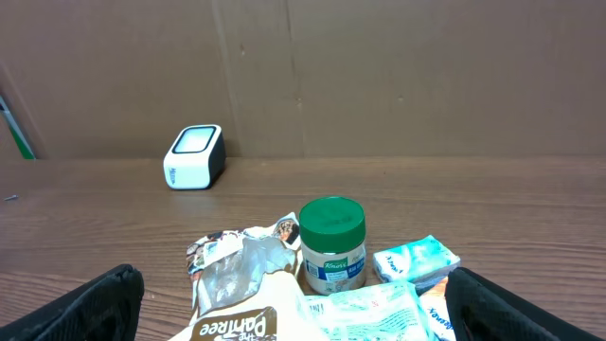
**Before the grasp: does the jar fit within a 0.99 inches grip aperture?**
no

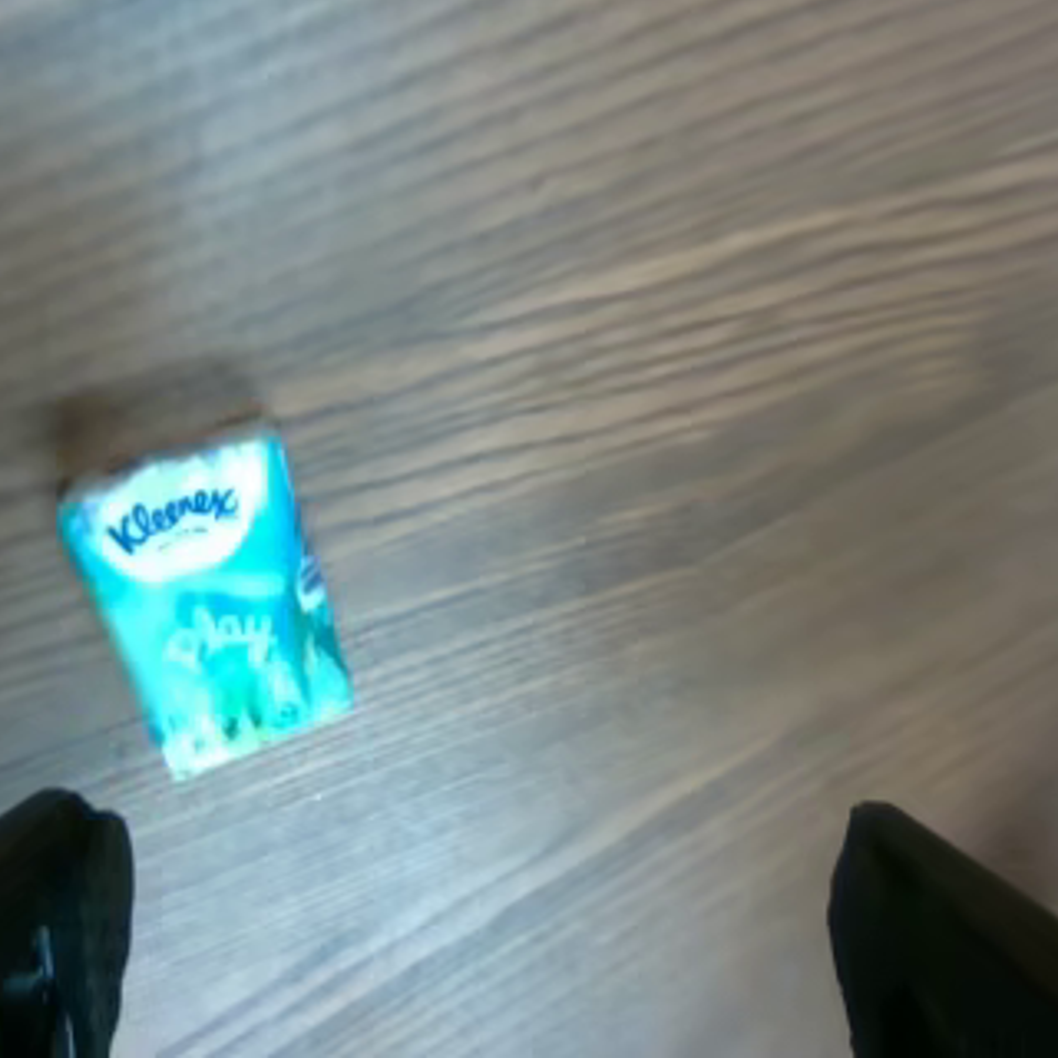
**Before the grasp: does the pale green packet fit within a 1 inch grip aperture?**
no

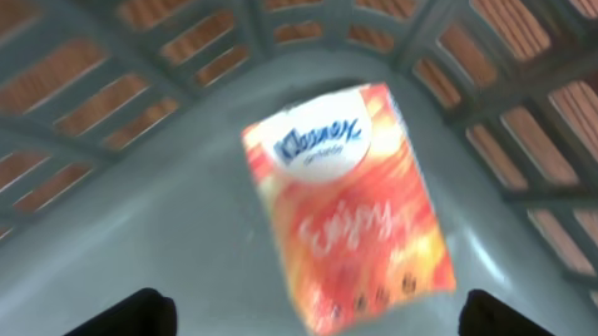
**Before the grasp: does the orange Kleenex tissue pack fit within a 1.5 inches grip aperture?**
no

